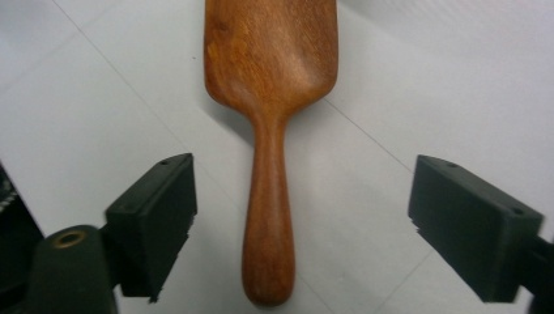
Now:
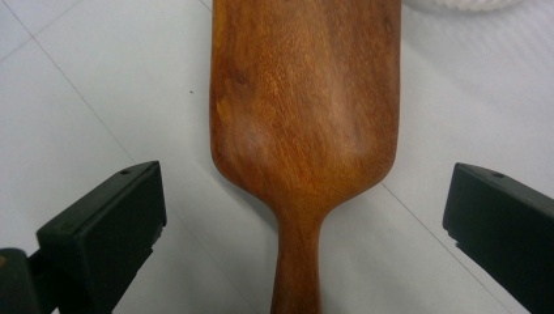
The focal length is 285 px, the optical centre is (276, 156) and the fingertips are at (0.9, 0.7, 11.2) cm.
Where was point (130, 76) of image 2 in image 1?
[148, 50]
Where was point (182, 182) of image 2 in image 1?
[186, 120]
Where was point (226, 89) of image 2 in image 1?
[214, 36]
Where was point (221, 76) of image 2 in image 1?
[210, 29]
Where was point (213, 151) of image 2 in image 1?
[206, 81]
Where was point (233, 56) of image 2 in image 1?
[218, 14]
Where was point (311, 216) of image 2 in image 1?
[275, 117]
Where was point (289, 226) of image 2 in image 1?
[259, 126]
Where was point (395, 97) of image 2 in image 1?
[333, 32]
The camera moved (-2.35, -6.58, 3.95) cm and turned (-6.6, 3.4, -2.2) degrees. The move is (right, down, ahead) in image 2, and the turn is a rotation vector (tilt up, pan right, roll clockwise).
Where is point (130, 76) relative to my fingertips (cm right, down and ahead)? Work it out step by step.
Match in image 1: (148, 50)
Lens distortion: small
Without the rotation = (148, 50) rotated by (6.6, -3.4, 2.2) degrees = (125, 1)
Shift in y = 1 - 76 = -75 px
Pixels from centre = 1 - 156 = -155 px
Depth = (focal length · move down - pixels from centre · move ahead) / shift = (285 · (-6.58) - (-155) · 3.95) / (-75) = (-1875.3 - (-612.25)) / (-75) = -1263.05 / (-75) = 16.8 cm
Right of the camera ≈ -8.7 cm
Down from the camera ≈ -4.8 cm
From the fingertips = (right, down, depth) - fingertips = (-8.7, -4.8, 16.8) - (0.9, 0.7, 11.2) = (-9.6, -5.5, 5.6) cm
Between the fingers? no
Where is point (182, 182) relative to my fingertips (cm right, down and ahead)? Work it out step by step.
Match in image 1: (186, 120)
Lens distortion: small
Without the rotation = (186, 120) rotated by (6.6, -3.4, 2.2) degrees = (167, 81)
Shift in y = 81 - 182 = -101 px
Pixels from centre = 81 - 156 = -75 px
Depth = (focal length · move down - pixels from centre · move ahead) / shift = (285 · (-6.58) - (-75) · 3.95) / (-101) = (-1875.3 - (-296.25)) / (-101) = -1579.05 / (-101) = 15.6 cm
Right of the camera = (x - centre x) · depth / focal length = (182 - 276) · 15.6 / 285 = -5.1 cm
Down from the camera = (y - centre y) · depth / focal length = (182 - 156) · 15.6 / 285 = 1.4 cm
From the fingertips = (right, down, depth) - fingertips = (-5.1, 1.4, 15.6) - (0.9, 0.7, 11.2) = (-6.0, 0.7, 4.4) cm
Between the fingers? no
